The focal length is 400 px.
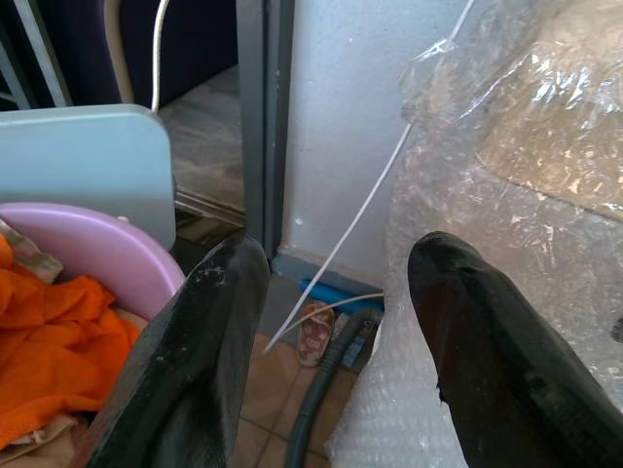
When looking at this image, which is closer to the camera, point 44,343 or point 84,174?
point 44,343

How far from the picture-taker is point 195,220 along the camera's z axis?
1172 millimetres

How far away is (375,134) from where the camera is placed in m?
0.77

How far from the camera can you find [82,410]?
29.9 centimetres

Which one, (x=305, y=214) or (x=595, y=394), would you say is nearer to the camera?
(x=595, y=394)

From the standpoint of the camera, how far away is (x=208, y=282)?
0.239 feet

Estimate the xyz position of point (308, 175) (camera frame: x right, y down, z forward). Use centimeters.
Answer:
(-2.0, -12.6, 87.7)

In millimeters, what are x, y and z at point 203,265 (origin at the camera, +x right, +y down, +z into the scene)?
(-23, 7, 79)

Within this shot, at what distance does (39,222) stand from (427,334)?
39.4cm

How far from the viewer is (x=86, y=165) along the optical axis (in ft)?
1.32

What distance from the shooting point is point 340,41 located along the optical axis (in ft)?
2.26

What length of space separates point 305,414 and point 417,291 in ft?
2.69

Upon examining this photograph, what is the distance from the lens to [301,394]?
88.4cm

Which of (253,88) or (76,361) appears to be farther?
(253,88)

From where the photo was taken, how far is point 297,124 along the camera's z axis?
81.4 centimetres

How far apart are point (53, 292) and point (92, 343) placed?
57 mm

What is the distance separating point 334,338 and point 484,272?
870mm

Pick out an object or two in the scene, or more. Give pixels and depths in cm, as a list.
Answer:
- orange garment (50, 350): 31.2 cm
